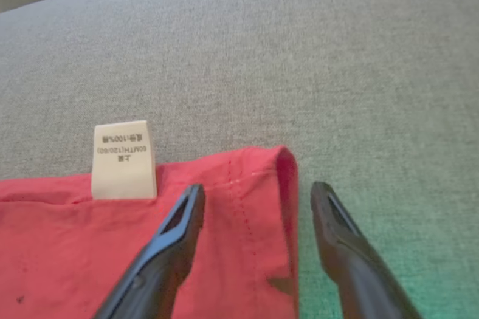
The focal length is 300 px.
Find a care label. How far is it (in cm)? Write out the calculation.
Pixel: (123, 155)
Edges: (122, 122), (124, 198)
Span in the image = √((124 - 122)² + (198 - 122)²) = 76 px
Physical span ≈ 3.2 cm
Distance = focal length × physical span / span in the image = 300 × 3.2 / 76 = 12.6 cm
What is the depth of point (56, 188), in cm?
14.0
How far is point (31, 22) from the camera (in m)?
0.237
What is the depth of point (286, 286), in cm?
10.2
